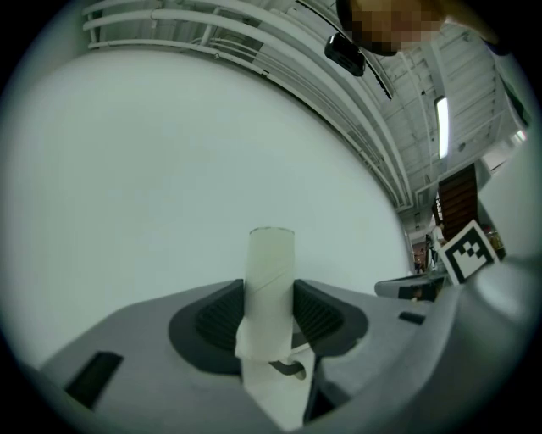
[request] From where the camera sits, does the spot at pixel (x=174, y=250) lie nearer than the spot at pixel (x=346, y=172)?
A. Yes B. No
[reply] A
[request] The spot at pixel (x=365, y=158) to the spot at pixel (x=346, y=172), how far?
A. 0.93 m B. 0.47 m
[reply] A
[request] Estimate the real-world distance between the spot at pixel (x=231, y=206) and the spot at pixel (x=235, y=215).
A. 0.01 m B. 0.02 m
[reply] B
